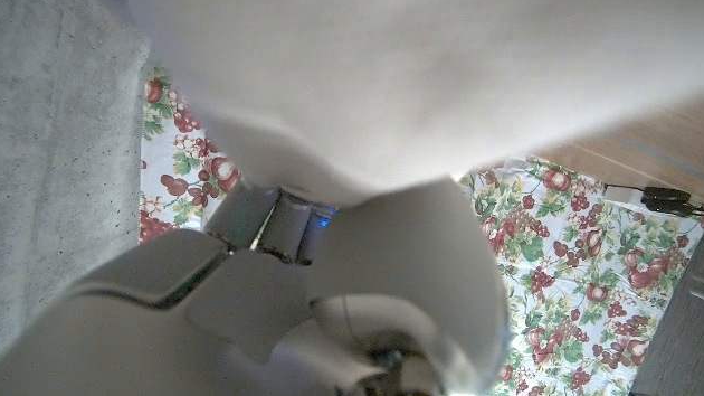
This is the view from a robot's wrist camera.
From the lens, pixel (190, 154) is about 58.9 centimeters away.
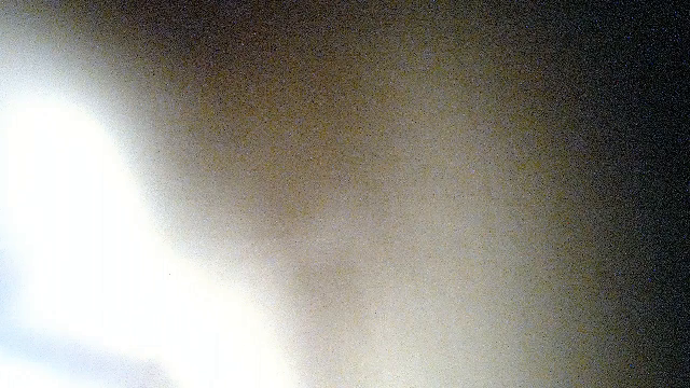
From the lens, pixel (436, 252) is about 5.7 centimeters away.
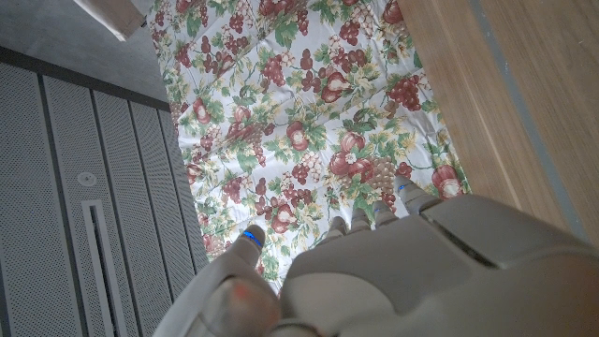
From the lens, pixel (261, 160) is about 69.9 centimeters away.
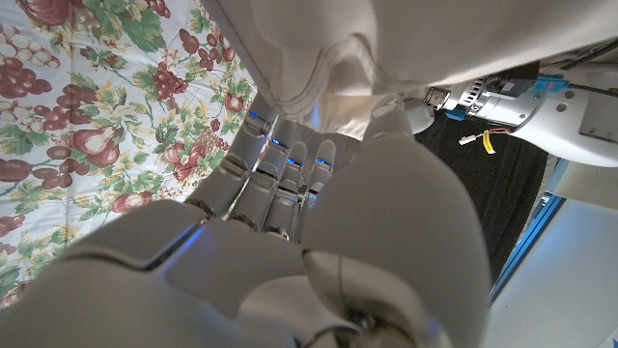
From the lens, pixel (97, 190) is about 50.0 centimeters away.
